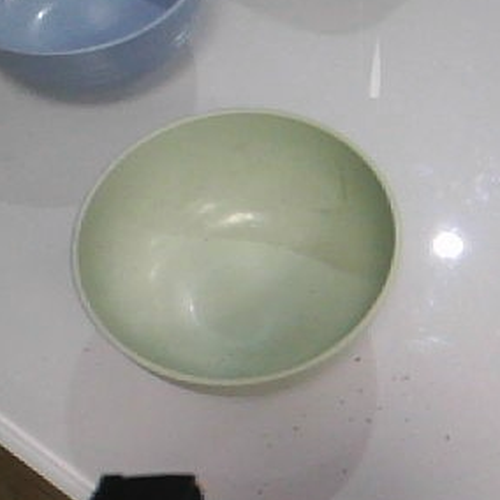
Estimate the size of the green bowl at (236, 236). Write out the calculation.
Real span ≈ 12.7 cm
Edges: (74, 249), (395, 249)
Span in the image = 395 − 74 = 321 px
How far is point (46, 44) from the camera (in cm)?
48.0
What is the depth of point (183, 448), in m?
0.370
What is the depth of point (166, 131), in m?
0.371
